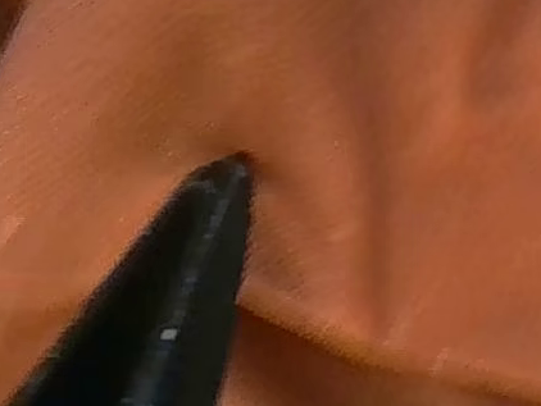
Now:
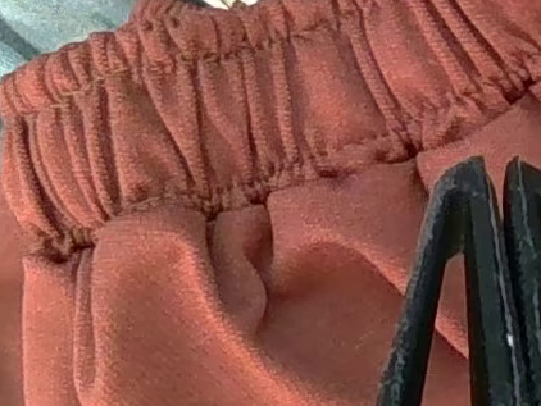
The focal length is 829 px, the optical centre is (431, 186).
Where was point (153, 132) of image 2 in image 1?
out of view
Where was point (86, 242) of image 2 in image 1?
out of view
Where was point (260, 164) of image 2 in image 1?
out of view
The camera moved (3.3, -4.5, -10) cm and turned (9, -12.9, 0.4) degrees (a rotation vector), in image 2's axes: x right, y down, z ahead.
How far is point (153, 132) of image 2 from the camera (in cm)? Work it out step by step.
In image 1: out of view, so can't triangulate
Depth ≈ 15.0 cm
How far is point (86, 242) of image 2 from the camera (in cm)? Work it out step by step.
In image 1: out of view, so can't triangulate
Depth ≈ 16.1 cm
